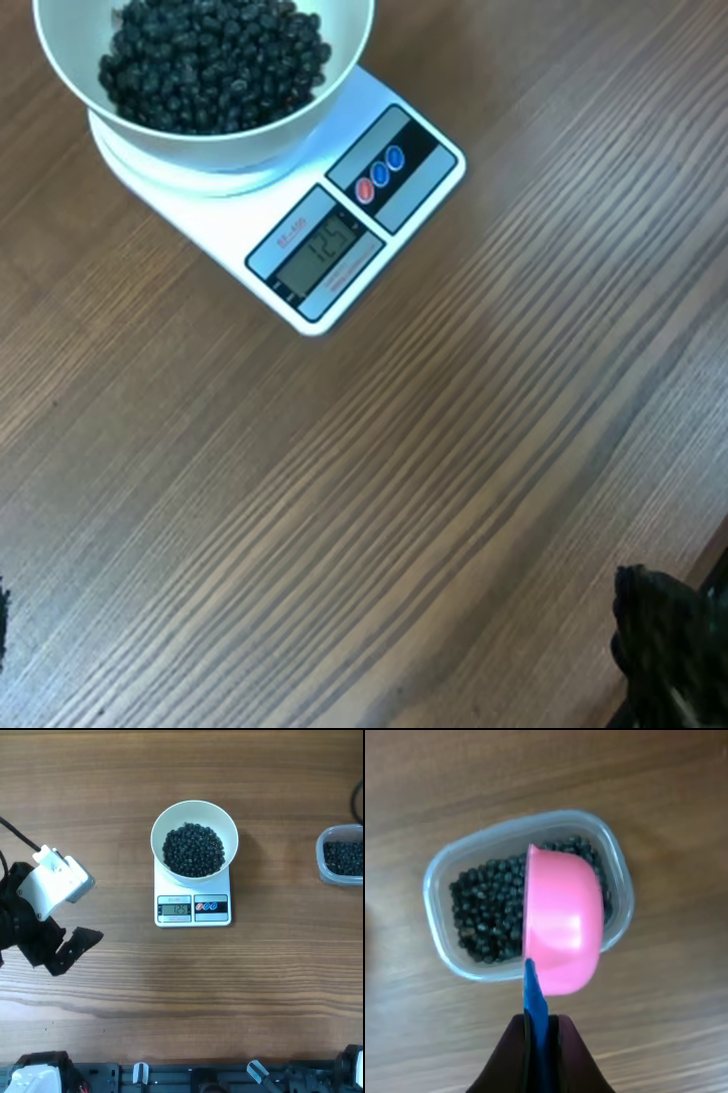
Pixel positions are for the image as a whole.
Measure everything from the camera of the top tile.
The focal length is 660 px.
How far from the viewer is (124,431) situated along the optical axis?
0.368m

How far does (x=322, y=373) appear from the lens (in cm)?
38.9

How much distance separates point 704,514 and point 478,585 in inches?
5.66

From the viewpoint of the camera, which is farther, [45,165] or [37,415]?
[45,165]

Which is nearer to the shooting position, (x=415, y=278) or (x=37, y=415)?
(x=37, y=415)

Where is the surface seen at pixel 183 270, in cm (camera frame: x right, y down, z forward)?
(-11.0, -5.7, 39.2)

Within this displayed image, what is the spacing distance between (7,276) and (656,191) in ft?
1.355

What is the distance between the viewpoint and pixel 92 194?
1.296ft

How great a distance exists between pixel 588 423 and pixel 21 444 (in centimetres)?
33.1

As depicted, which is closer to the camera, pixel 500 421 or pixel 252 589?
pixel 252 589

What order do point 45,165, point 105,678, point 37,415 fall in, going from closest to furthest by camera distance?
point 105,678 → point 37,415 → point 45,165

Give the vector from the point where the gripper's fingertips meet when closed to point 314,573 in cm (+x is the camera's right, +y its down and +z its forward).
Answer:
(-2.1, 8.3, 27.1)

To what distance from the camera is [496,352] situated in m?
0.404

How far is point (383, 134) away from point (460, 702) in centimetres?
33.0

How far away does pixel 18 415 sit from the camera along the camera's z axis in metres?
0.363

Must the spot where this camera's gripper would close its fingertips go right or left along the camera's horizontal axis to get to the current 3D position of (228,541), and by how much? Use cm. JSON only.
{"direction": "left", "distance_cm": 7.0}

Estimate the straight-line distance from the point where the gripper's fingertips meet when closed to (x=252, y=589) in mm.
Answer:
286

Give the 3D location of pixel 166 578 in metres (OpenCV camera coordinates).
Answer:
(-0.109, 0.119, 0.355)

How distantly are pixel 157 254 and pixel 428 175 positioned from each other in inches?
6.76

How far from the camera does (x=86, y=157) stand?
400mm

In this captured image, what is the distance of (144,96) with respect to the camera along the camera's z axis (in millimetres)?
352

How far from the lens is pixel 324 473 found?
0.377 metres

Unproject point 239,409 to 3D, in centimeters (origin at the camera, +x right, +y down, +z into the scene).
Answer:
(-7.3, 2.7, 37.9)

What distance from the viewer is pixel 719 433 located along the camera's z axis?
0.410 m

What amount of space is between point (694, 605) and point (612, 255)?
375mm

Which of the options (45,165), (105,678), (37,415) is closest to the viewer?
(105,678)

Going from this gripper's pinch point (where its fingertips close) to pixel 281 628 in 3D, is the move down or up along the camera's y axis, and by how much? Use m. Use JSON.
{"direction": "down", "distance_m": 0.111}
